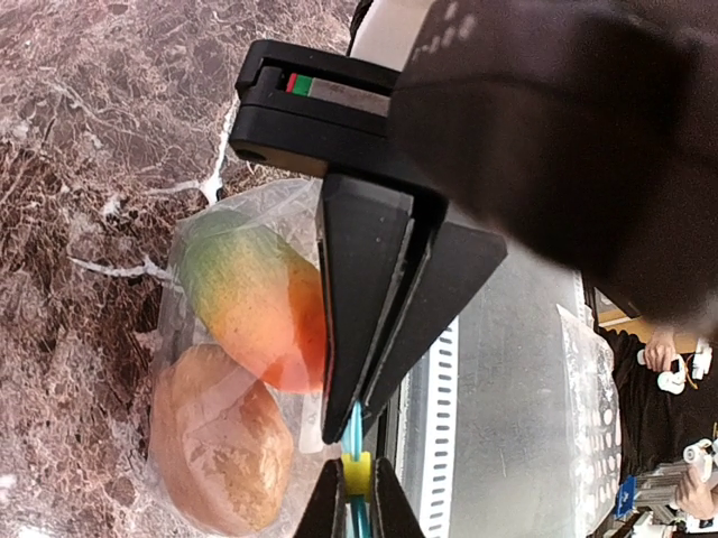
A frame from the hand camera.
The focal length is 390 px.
Which sits in front relative to the camera, the surface at (219,45) or the surface at (324,504)? surface at (324,504)
Checking: how far is the surface at (227,337) from my camera right now? In millimetres, please. Just the number. 127
Guess how far the surface at (261,410) is from the lens. In millimetres, please. Just the number. 140
Tell me the distance from the viewpoint to the surface at (48,388). In millimetres, please. Just the number. 146
How far is the surface at (222,523) from me, looking through this camera? In millimetres, please. Just the number. 122
What's the depth to the surface at (47,411)? In millimetres, please. Just the number. 142
